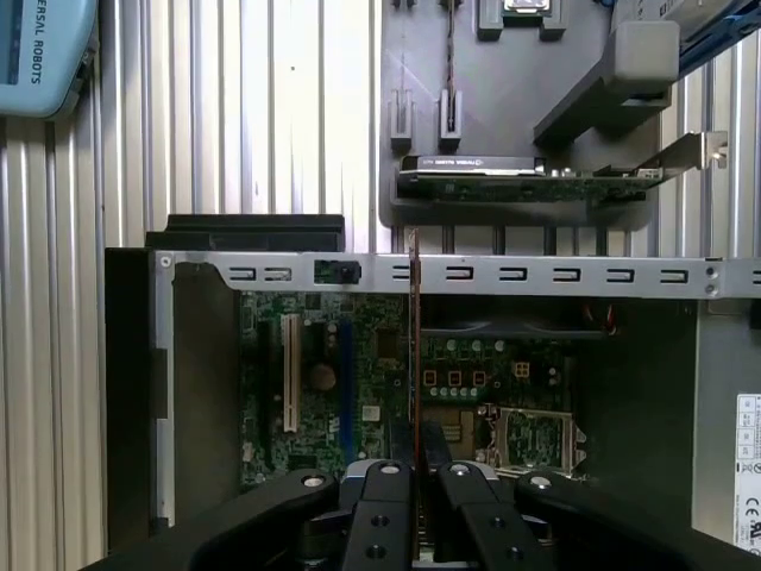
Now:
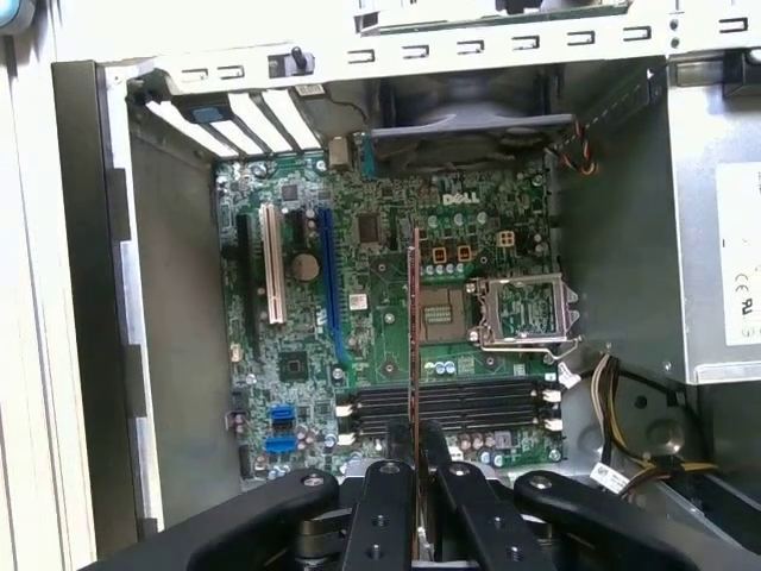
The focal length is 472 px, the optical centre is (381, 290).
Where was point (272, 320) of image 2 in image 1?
[286, 428]
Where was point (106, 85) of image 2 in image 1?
[156, 267]
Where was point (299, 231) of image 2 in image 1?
[319, 340]
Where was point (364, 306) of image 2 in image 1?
[376, 418]
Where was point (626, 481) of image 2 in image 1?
out of view
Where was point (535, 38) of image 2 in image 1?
[576, 271]
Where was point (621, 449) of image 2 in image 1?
out of view
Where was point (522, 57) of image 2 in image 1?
[562, 288]
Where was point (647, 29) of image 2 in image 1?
[684, 272]
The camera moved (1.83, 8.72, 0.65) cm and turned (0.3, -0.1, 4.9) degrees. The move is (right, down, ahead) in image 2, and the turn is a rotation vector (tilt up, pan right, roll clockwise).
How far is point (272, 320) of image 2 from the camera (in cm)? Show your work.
In image 1: (286, 428)
Lens distortion: small
With the camera's turn undone = (286, 428) rotated by (-0.3, 0.1, -4.9) degrees = (299, 438)
Disparity in y = 438 - 320 = 118 px
Pixels from centre = 438 - 290 = 148 px
Depth = (focal length × move down - pixels from centre × move ahead) / disparity = (472 × 8.72 - 148 × 0.65) / 118 = (4115.84 - 96.2) / 118 = 4019.64 / 118 = 34.1 cm
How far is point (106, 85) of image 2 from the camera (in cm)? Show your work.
In image 1: (156, 267)
Lens distortion: small
With the camera's turn undone = (156, 267) rotated by (-0.3, 0.1, -4.9) degrees = (156, 289)
Disparity in y = 289 - 85 = 204 px
Pixels from centre = 289 - 290 = -1 px
Depth = (focal length × move down - pixels from centre × move ahead) / disparity = (472 × 8.72 - (-1) × 0.65) / 204 = (4115.84 - (-0.65)) / 204 = 4116.49 / 204 = 20.2 cm
